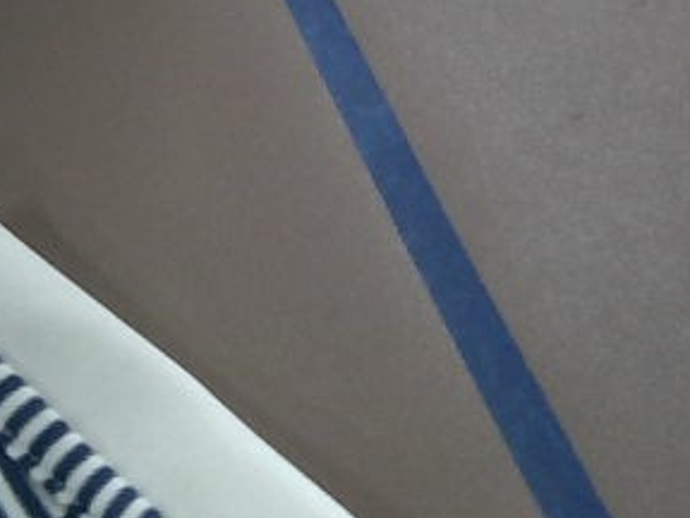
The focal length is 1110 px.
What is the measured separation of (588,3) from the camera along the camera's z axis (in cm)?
23.7

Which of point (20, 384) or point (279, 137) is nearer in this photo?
point (20, 384)

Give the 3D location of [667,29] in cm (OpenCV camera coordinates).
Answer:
(6.6, -4.7, 23.0)

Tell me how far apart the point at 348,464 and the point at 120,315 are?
5.6 cm

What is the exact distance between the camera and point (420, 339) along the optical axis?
20.7cm

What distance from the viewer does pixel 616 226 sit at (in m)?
0.211

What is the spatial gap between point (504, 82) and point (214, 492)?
10.3cm

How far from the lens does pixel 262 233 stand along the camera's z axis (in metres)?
0.223

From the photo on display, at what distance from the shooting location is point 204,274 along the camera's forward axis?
22.1 cm

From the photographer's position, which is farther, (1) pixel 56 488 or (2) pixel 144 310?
(2) pixel 144 310

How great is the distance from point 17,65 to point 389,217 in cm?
10.0

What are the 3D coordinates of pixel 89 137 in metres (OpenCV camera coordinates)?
(-0.056, -0.027, 0.242)

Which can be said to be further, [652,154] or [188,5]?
[188,5]

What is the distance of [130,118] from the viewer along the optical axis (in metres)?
0.243

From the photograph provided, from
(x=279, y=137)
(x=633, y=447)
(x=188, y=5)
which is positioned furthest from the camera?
(x=188, y=5)

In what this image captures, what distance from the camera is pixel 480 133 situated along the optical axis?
0.226m

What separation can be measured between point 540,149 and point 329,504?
0.084 m

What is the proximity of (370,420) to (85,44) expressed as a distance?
11.7 cm

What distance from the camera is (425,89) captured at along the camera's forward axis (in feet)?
0.766

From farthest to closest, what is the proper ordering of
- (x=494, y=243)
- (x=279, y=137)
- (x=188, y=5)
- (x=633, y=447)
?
(x=188, y=5) > (x=279, y=137) > (x=494, y=243) > (x=633, y=447)

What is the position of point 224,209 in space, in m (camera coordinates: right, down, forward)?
(-0.025, -0.010, 0.227)

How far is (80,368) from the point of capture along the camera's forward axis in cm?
20.3

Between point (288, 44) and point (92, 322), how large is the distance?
80mm
